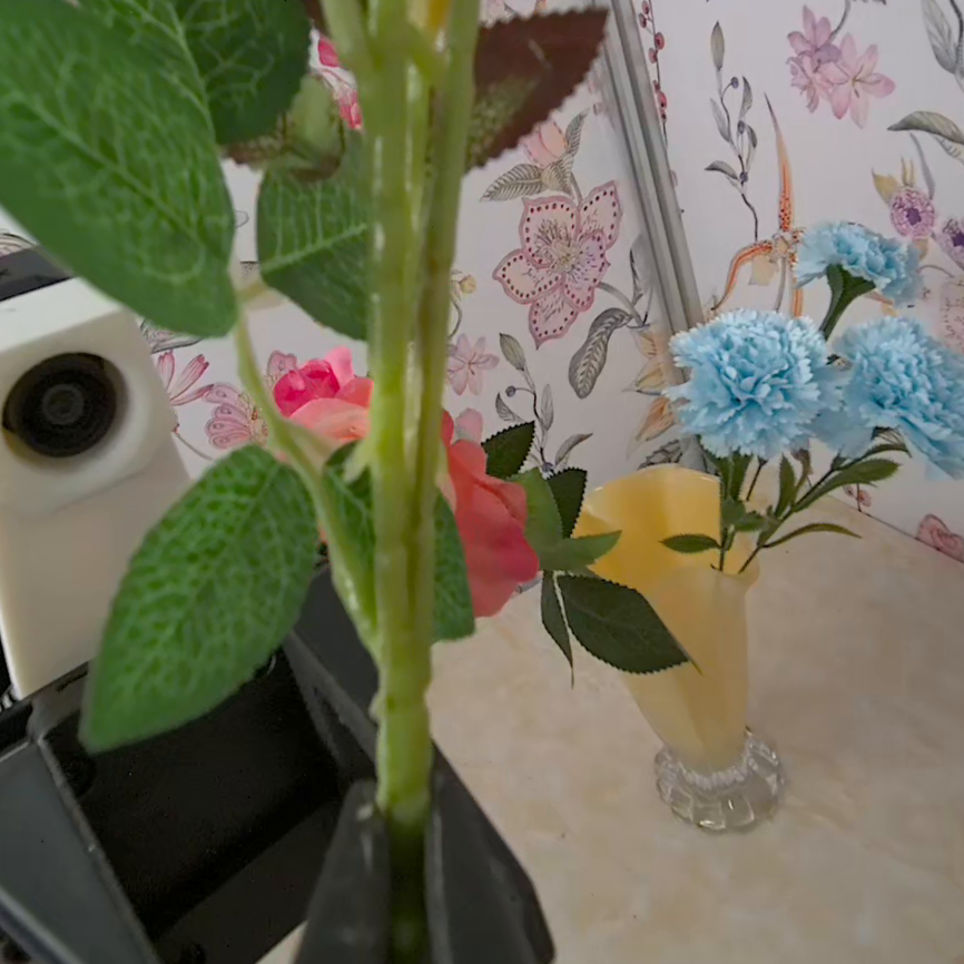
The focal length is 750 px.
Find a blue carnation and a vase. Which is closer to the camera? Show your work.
Blue carnation: pixel (757, 389), depth ≈ 32.3 cm
Vase: pixel (720, 774), depth ≈ 56.8 cm
Comparison: 32.3 < 56.8
Closer: blue carnation
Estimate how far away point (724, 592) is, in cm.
45.0
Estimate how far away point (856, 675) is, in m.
0.611
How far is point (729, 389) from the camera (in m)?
0.328
